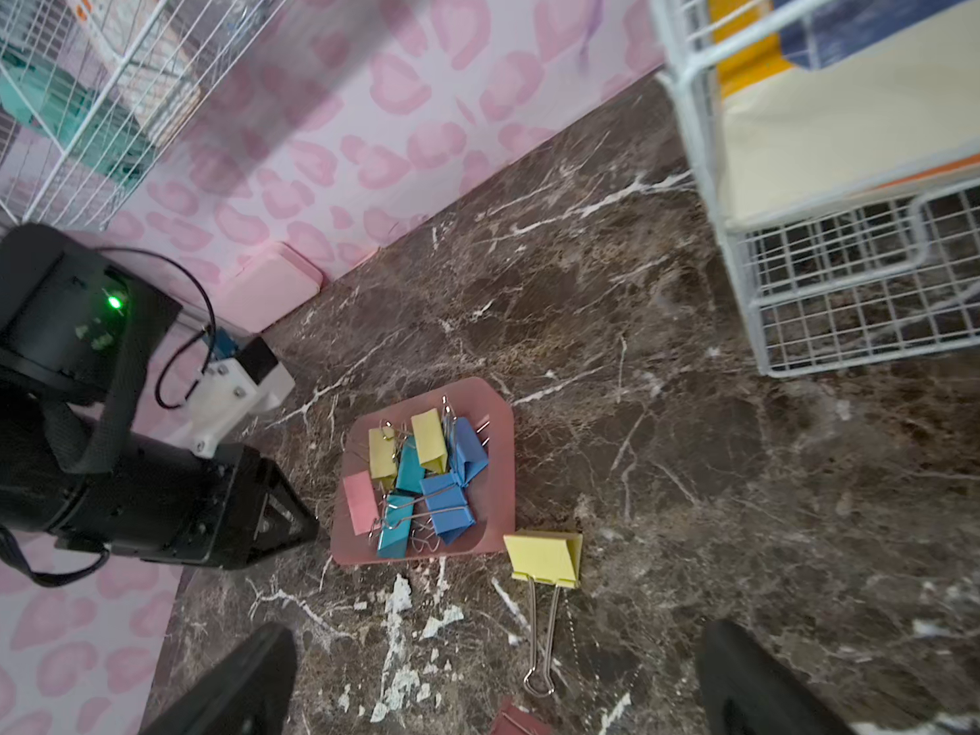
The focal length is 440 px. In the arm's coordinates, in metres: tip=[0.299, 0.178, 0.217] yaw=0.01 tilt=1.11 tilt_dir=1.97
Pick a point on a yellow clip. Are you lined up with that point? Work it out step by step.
Yellow clip: pixel (545, 555)
Going straight down, the gripper lands at: (724, 660)
Gap right in the image ≈ -0.094 m
Gap up in the image ≈ 0.058 m
Image right, in the arm's axes = (cos(yaw), sin(yaw)) = (cos(0.01), sin(0.01)) = (1.000, 0.010)
Image up, in the arm's axes = (-sin(yaw), cos(yaw)) = (-0.010, 1.000)
Move = gap right × image right + gap up × image up = -0.094 × (1.000, 0.010) + 0.058 × (-0.010, 1.000) = (-0.095, 0.057) m
Target = tip + move = (0.299, 0.178) + (-0.095, 0.057) = (0.204, 0.235) m
Length of the move = √((-0.095)² + 0.057²) = 0.111 m
Lined up (within 0.02 m)? 0.111 ≥ 0.02, so no
